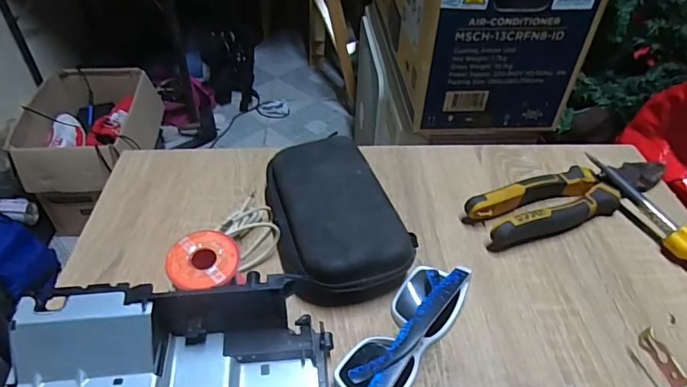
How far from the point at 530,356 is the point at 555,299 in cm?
6.5

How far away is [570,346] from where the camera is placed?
354mm

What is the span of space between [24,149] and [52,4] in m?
0.66

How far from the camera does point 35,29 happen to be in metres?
1.57

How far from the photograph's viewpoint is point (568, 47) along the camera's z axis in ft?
2.54

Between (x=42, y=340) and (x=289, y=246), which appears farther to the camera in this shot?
(x=289, y=246)

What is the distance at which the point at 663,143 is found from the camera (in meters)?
0.87

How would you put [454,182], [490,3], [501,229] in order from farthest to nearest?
1. [490,3]
2. [454,182]
3. [501,229]

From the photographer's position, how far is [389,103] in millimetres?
1070

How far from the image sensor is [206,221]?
0.45m

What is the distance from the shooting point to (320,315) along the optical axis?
1.210 feet

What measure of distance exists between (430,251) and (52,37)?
5.718 ft

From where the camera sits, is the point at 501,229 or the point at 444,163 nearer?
the point at 501,229

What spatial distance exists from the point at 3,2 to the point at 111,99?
0.45m

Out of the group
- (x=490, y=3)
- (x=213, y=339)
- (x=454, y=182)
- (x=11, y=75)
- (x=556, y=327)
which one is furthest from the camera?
(x=11, y=75)

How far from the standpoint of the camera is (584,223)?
0.45 m

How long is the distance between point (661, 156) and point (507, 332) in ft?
2.31

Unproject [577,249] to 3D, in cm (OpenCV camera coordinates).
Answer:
(21.6, 5.3, 42.9)

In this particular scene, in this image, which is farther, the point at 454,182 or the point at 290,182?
the point at 454,182

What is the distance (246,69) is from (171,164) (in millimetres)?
1514

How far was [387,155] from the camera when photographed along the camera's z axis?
0.53 meters

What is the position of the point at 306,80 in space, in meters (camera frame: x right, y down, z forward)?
(-0.162, -0.488, 2.068)

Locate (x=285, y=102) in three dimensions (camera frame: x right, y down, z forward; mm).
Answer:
(-239, -367, 1927)
